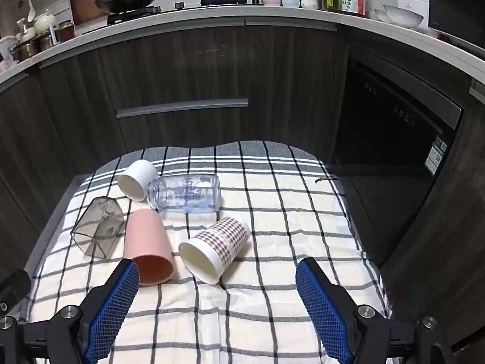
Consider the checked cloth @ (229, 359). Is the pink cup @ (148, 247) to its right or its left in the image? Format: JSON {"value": "left"}
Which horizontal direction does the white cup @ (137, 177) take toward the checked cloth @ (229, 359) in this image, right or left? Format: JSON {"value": "right"}
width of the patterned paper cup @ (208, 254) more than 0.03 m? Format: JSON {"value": true}
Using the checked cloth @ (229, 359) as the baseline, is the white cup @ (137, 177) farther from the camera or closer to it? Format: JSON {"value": "farther"}
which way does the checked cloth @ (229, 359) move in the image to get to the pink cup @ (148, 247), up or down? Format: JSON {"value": "up"}
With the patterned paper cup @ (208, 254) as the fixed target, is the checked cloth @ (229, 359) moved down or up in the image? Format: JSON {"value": "up"}
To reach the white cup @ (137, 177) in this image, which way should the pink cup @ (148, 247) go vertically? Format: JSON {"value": "up"}
